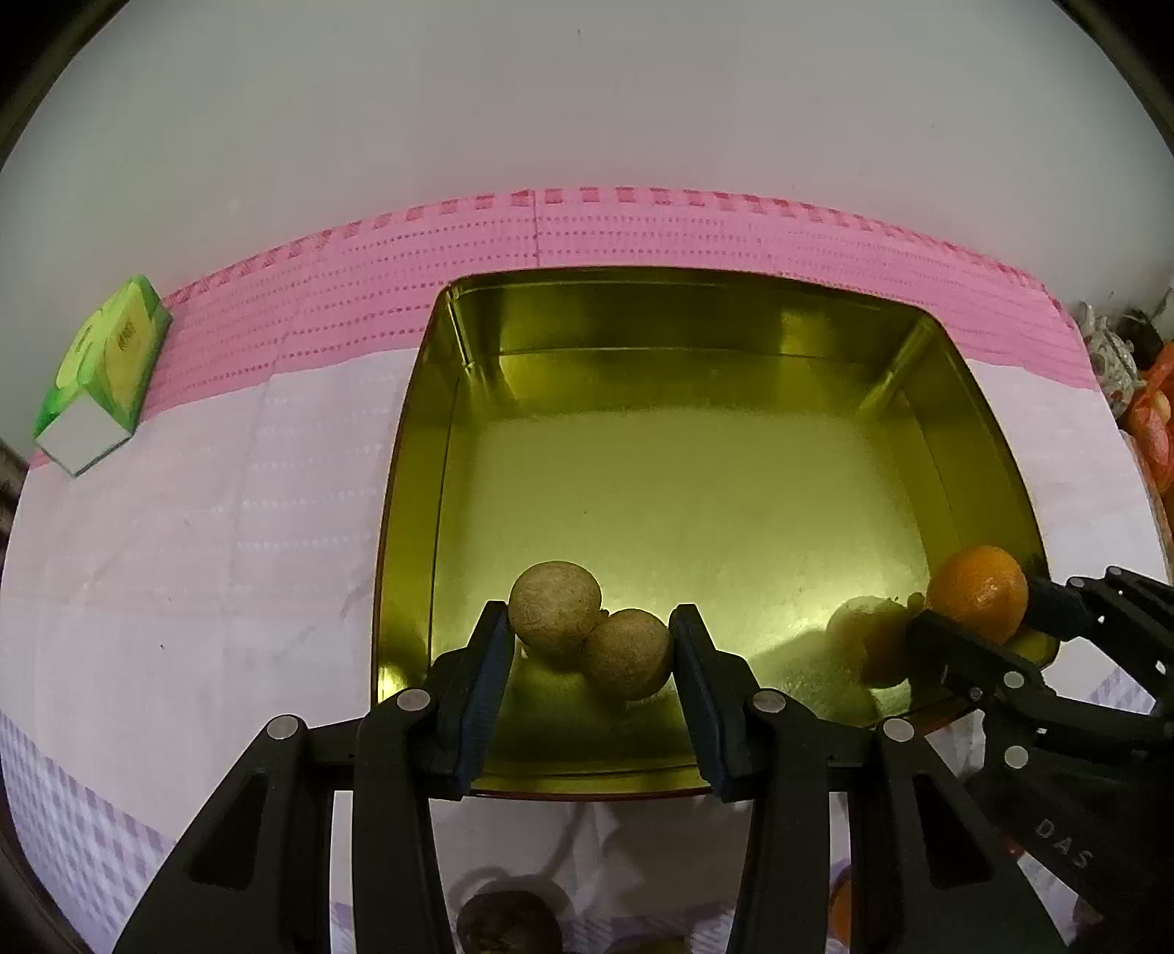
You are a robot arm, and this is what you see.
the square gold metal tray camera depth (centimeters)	17.9
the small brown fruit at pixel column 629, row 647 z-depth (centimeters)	10.0
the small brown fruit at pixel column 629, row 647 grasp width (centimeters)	2.1
